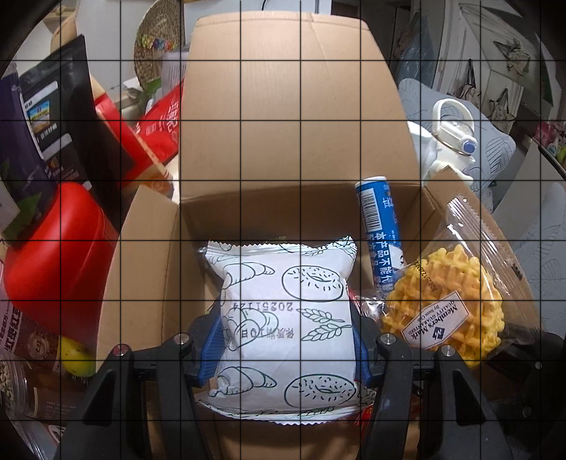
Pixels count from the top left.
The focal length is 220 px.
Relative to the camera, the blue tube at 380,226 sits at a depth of 150 millimeters.
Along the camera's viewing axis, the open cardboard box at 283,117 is 162 millimeters out.
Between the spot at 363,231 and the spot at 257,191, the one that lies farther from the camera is the spot at 363,231.
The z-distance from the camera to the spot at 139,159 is 146 millimeters.
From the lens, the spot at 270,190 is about 165 millimeters away.
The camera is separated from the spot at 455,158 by 241 millimeters.
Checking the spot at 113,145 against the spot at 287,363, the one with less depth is the spot at 287,363.
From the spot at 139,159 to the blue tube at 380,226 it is 202 millimeters.
